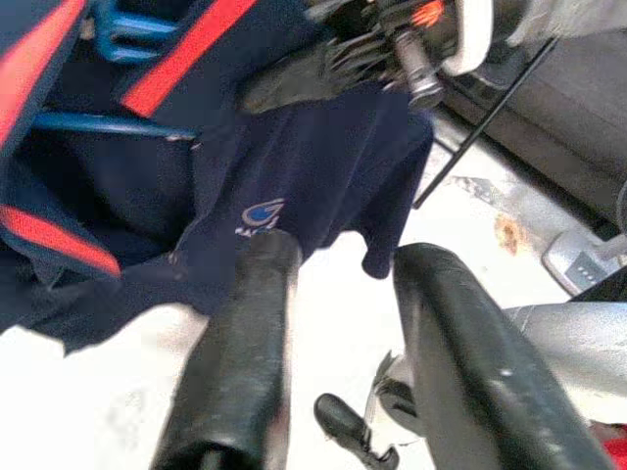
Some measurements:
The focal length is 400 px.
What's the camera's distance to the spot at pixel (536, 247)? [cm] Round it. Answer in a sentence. In this image, the depth of the spot at pixel (536, 247) is roughly 129 cm.
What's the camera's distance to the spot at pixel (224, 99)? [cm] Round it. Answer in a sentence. In this image, the depth of the spot at pixel (224, 99) is roughly 22 cm.
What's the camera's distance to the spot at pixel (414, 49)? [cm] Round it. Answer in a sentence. In this image, the depth of the spot at pixel (414, 49) is roughly 18 cm.
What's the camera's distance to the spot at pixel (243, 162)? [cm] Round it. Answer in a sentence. In this image, the depth of the spot at pixel (243, 162) is roughly 28 cm.
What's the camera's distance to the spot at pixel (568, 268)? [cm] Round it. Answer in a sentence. In this image, the depth of the spot at pixel (568, 268) is roughly 126 cm.
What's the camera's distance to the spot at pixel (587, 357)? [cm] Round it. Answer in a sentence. In this image, the depth of the spot at pixel (587, 357) is roughly 29 cm.
